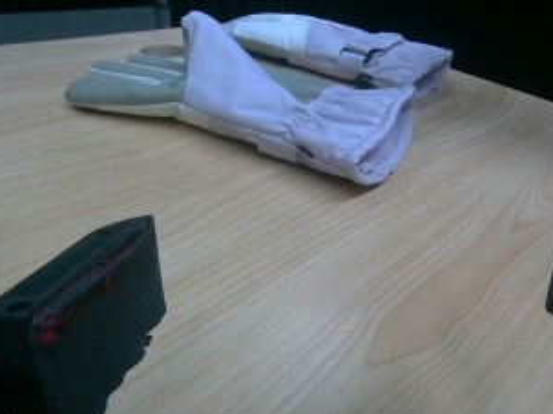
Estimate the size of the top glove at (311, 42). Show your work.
Actual span ≈ 23.5 cm
Opposite edges: (227, 23), (444, 74)
Span in the image = √((444 − 227)² + (74 − 23)²) = 223 px
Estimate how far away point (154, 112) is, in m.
0.277
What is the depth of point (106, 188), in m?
0.215
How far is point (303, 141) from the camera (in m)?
0.230
